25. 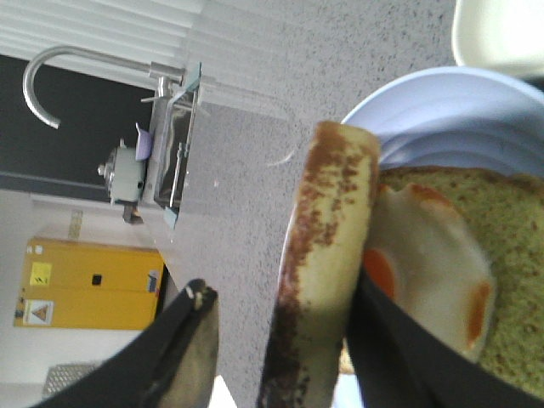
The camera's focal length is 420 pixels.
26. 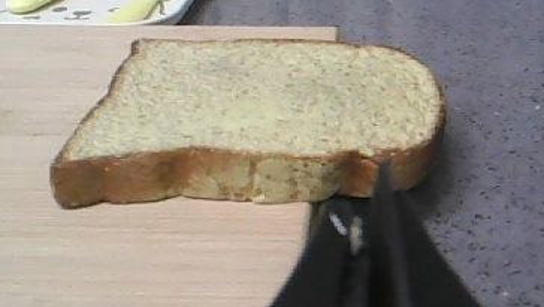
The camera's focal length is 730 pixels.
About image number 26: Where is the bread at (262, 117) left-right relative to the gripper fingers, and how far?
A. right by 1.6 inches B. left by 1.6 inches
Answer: B
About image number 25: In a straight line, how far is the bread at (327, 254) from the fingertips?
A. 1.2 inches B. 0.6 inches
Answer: A
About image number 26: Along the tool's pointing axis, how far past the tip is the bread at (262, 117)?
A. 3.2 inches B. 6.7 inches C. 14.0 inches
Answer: B
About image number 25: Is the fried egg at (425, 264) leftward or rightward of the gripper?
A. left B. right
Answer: B
